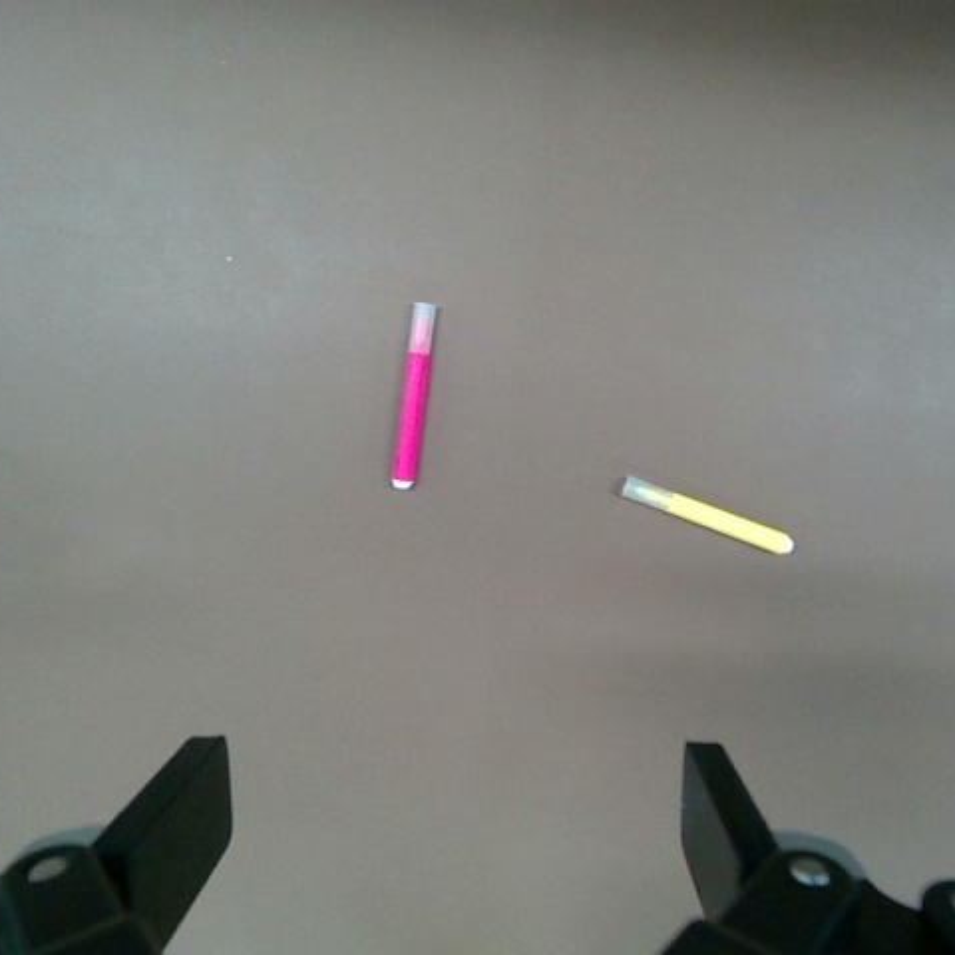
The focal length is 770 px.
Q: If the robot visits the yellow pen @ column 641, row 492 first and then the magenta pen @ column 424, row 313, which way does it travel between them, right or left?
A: left
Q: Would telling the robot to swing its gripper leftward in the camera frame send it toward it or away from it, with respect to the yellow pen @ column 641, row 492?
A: away from it
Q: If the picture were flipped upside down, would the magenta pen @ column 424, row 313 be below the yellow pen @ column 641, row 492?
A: yes
